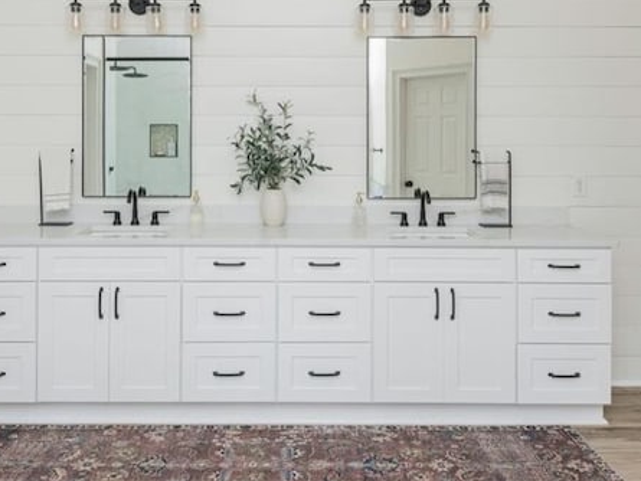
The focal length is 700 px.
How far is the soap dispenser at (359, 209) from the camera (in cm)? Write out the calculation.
Edge pixels: (359, 191), (359, 227)
Actual size ≈ 19.7 cm
Size in the image = 227 − 191 = 36 px
Distance = focal length × actual size ÷ size in the image = 700 × 19.7 ÷ 36 = 383.1 cm
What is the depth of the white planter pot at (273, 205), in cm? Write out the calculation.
Edge pixels: (273, 188), (273, 227)
Actual size ≈ 20.7 cm
Size in the image = 227 − 188 = 39 px
Distance = focal length × actual size ÷ size in the image = 700 × 20.7 ÷ 39 = 371.5 cm
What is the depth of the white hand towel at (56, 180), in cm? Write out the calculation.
Edge pixels: (55, 148), (57, 213)
Actual size ≈ 35.9 cm
Size in the image = √((57 − 55)² + (213 − 148)²) = 65 px
Distance = focal length × actual size ÷ size in the image = 700 × 35.9 ÷ 65 = 386.6 cm
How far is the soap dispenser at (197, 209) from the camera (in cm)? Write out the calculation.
Edge pixels: (197, 189), (197, 225)
Actual size ≈ 19.8 cm
Size in the image = 225 − 189 = 36 px
Distance = focal length × actual size ÷ size in the image = 700 × 19.8 ÷ 36 = 385.0 cm
